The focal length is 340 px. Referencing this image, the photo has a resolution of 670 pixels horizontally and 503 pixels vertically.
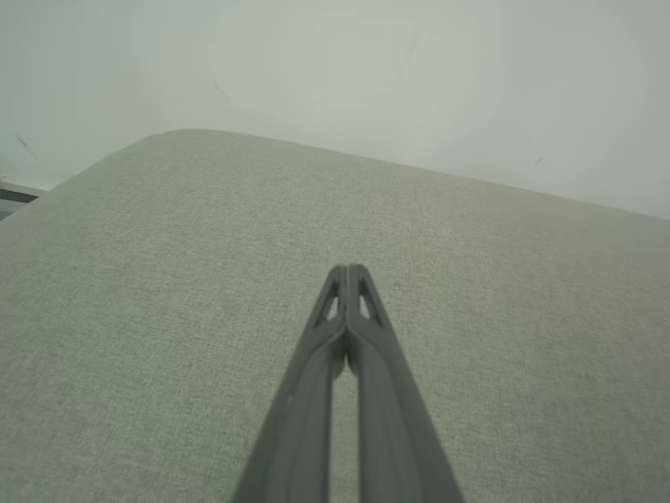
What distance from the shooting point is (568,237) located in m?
0.35

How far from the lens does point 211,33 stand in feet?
1.89

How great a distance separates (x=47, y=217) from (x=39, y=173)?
0.68 metres

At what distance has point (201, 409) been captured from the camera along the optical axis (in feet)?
0.60

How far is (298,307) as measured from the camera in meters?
0.24

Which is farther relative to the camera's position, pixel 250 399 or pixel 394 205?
pixel 394 205

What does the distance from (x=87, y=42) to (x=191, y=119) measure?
21.9 cm

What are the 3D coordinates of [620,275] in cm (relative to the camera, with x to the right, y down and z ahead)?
(27.2, 2.3, 30.7)

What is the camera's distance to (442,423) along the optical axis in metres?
0.19

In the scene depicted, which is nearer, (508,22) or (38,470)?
(38,470)

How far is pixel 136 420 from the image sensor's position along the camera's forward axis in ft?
0.57

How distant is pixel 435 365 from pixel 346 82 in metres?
0.52

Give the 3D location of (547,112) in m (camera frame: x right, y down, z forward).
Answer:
(0.357, -0.233, 0.559)

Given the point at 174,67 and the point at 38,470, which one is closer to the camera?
the point at 38,470

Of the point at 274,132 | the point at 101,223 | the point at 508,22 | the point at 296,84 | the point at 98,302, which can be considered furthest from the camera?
the point at 274,132

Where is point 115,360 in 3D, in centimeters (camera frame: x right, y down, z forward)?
(-12.7, 6.3, 19.1)

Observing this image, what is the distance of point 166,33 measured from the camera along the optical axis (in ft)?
1.92

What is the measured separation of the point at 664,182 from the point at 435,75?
1.523ft

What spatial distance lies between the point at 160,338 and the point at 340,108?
0.52 metres

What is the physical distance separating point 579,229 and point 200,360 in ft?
1.34

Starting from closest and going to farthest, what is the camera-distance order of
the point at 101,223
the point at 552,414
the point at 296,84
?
the point at 552,414 < the point at 101,223 < the point at 296,84

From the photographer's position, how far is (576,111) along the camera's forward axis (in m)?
0.55

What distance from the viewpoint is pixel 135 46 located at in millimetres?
603
